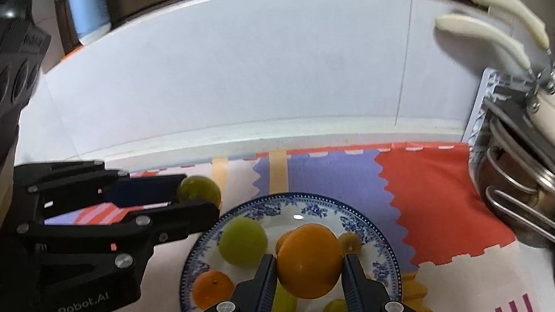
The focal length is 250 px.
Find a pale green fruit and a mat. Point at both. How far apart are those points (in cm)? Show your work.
Pale green fruit: pixel (242, 241), depth ≈ 22.4 cm
Mat: pixel (426, 199), depth ≈ 30.3 cm
Difference across the image ≈ 22.0 cm
Depth difference = 30.3 - 22.4 = 7.9 cm
Distance = √(difference across the image² + depth difference²) = √(22.0² + 7.9²) = 23.4 cm
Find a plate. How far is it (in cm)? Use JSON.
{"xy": [370, 239], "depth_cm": 25.6}
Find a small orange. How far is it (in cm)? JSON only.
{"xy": [213, 289], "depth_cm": 19.5}
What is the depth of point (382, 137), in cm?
35.2
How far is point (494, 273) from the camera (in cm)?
22.2
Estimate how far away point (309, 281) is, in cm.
10.9
